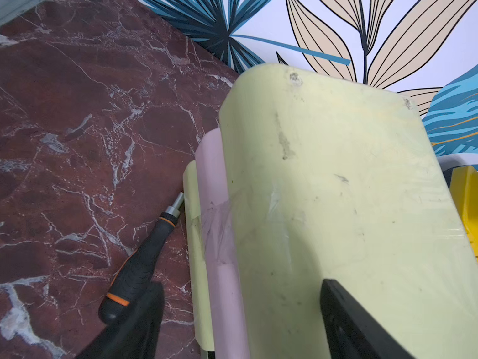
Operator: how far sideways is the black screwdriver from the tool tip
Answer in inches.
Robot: 4 inches left.
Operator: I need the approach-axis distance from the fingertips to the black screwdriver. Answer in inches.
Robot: 4 inches.
